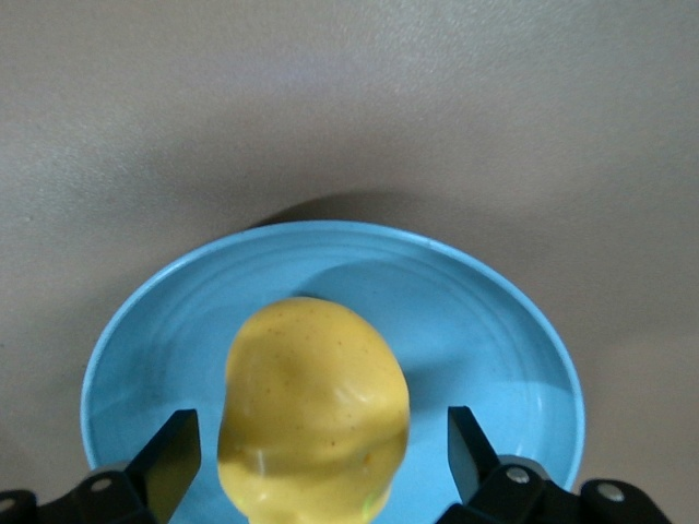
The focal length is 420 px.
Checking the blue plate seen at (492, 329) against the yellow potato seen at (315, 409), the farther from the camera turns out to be the blue plate.
